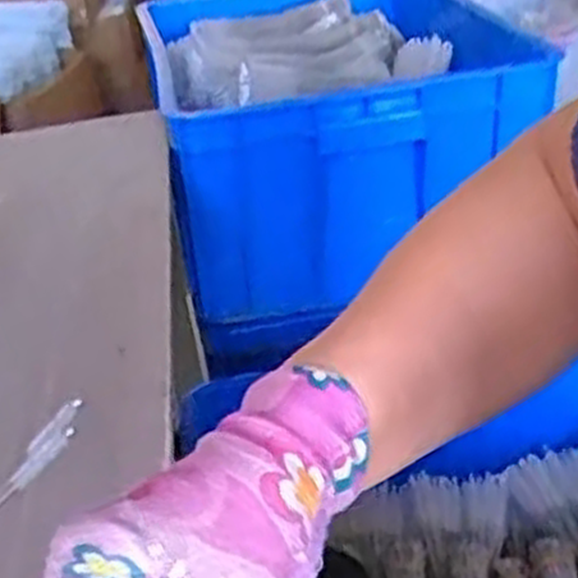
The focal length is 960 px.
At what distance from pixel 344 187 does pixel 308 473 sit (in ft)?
2.418

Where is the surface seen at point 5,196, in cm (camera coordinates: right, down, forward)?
(-29.1, -9.5, 97.9)

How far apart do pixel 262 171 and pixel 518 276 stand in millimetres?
634

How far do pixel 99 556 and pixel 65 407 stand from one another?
1.091ft

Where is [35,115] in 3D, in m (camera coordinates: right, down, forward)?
(-0.575, -0.388, 2.187)

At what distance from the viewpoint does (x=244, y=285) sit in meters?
1.016

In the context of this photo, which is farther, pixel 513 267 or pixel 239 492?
pixel 513 267

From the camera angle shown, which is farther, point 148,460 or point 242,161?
point 242,161

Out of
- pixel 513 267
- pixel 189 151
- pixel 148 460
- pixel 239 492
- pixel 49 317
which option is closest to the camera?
pixel 239 492

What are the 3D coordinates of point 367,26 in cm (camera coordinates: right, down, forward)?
(9.2, -31.6, 124.5)

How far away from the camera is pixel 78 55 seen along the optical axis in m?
2.487

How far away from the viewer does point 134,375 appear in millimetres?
626

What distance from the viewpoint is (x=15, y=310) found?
737 mm

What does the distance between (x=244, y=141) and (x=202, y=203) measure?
7.4 cm

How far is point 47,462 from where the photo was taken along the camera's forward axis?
1.784ft

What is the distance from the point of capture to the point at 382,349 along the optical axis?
0.333m

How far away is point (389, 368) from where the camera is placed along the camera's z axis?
33.1 centimetres

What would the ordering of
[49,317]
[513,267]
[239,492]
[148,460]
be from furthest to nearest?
[49,317] → [148,460] → [513,267] → [239,492]

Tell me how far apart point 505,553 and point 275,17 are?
2.600 ft

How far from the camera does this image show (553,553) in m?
0.903

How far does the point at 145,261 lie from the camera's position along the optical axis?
0.803 m

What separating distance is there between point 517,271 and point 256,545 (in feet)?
0.500

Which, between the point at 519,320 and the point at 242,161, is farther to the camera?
the point at 242,161
